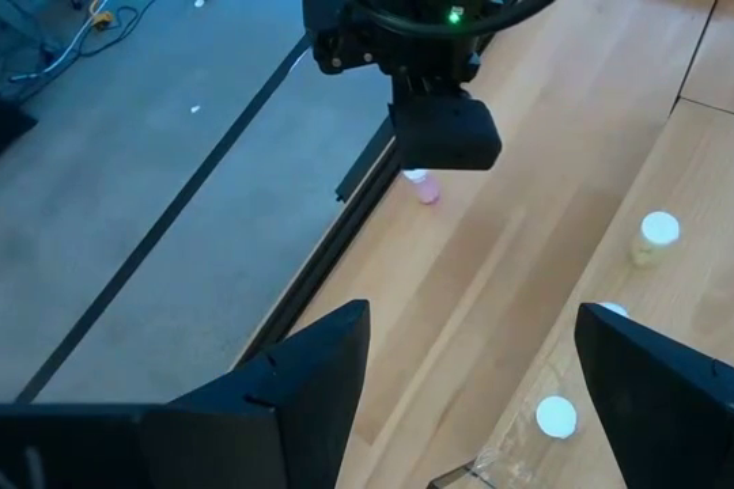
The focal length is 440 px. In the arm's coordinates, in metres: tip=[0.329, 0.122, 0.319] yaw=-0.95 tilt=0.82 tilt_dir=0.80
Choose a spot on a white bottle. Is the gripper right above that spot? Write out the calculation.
White bottle: pixel (655, 238)
Where the gripper would land: (514, 420)
Error right in the image: about 0.117 m
Error up in the image: about 0.119 m
Image right, in the arm's axes = (cos(yaw), sin(yaw)) = (cos(-0.95), sin(-0.95)) = (0.582, -0.813)
Image up, in the arm's axes = (-sin(yaw), cos(yaw)) = (0.813, 0.582)
Move = error right * image right + error up * image up = 0.117 * (0.582, -0.813) + 0.119 * (0.813, 0.582) = (0.165, -0.026) m
Target = tip + move = (0.329, 0.122) + (0.165, -0.026) = (0.494, 0.096) m
Distance to move = sqrt(0.165^2 + (-0.026)^2) = 0.167 m
Lined up (within 0.02 m)? 0.167 >= 0.02, so no
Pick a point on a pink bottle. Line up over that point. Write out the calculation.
Pink bottle: pixel (426, 184)
Where the gripper would land: (514, 420)
Error right in the image: about -0.074 m
Error up in the image: about 0.236 m
Image right, in the arm's axes = (cos(yaw), sin(yaw)) = (cos(-0.95), sin(-0.95)) = (0.582, -0.813)
Image up, in the arm's axes = (-sin(yaw), cos(yaw)) = (0.813, 0.582)
Move = error right * image right + error up * image up = -0.074 * (0.582, -0.813) + 0.236 * (0.813, 0.582) = (0.149, 0.198) m
Target = tip + move = (0.329, 0.122) + (0.149, 0.198) = (0.478, 0.320) m
Distance to move = sqrt(0.149^2 + 0.198^2) = 0.248 m
Lined up before the move (within 0.02 m)? 0.248 >= 0.02, so no
